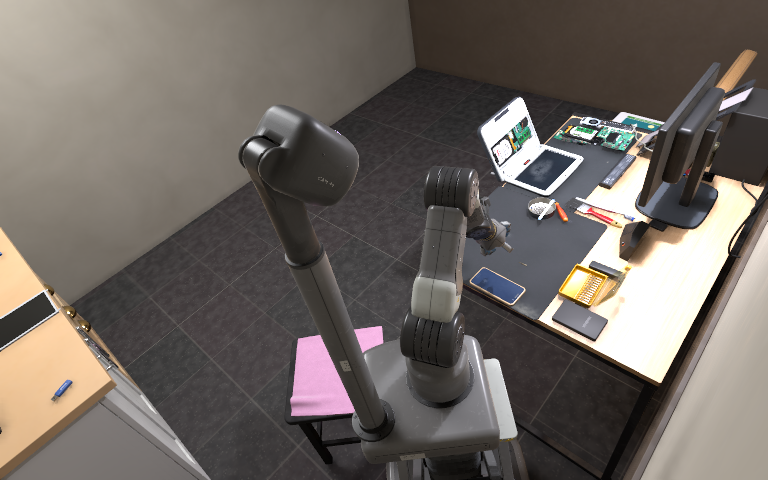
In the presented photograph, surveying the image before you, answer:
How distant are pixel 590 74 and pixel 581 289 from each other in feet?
7.814

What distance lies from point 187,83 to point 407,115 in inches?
63.40

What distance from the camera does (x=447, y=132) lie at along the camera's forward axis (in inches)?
132.74

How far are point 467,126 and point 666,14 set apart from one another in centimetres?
132.4

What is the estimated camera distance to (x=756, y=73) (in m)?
2.535

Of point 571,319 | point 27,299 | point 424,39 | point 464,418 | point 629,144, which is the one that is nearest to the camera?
point 464,418

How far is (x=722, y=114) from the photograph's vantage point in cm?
142.7

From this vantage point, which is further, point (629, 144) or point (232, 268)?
point (232, 268)

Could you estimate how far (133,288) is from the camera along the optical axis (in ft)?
9.027

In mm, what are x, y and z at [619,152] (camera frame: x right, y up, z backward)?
(875, 325, -1728)

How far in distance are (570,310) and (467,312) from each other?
3.236 feet

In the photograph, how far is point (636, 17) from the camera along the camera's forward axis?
9.059 feet

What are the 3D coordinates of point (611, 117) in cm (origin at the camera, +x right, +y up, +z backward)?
(155.1, 83.5, -317.0)

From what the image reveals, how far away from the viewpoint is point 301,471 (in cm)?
184.1

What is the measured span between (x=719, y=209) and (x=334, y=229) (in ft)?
6.316

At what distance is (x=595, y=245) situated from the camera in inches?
56.62

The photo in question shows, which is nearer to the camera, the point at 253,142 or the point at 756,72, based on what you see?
the point at 253,142

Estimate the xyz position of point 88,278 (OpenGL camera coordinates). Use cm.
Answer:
(-175.3, -22.8, -275.9)

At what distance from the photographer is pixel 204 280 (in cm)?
270.0

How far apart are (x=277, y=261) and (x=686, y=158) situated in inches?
81.64

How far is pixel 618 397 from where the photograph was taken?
6.040 ft

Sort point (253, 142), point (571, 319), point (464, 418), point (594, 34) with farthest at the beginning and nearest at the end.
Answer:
point (594, 34) > point (571, 319) > point (464, 418) > point (253, 142)

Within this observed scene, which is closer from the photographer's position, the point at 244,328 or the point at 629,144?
the point at 629,144
